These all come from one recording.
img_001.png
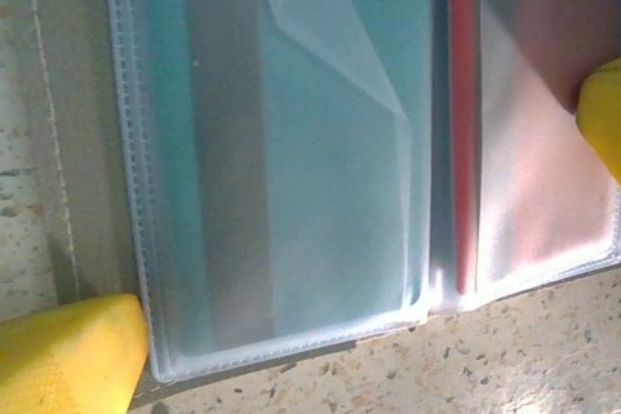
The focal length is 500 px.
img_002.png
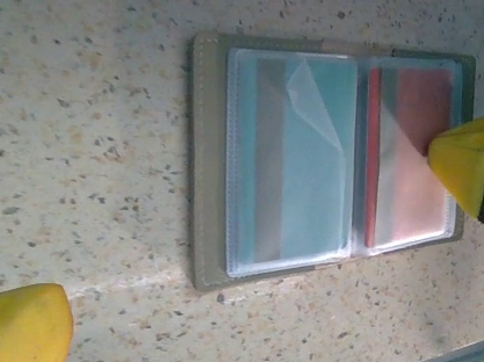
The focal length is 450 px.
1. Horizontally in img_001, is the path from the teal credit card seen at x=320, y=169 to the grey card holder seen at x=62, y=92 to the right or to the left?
Left.
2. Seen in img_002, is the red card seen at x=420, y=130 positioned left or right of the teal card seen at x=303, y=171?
Right.
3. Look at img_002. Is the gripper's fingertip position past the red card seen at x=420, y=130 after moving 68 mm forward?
Nope.
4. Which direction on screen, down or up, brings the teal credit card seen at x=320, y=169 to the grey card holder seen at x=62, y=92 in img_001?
Up.
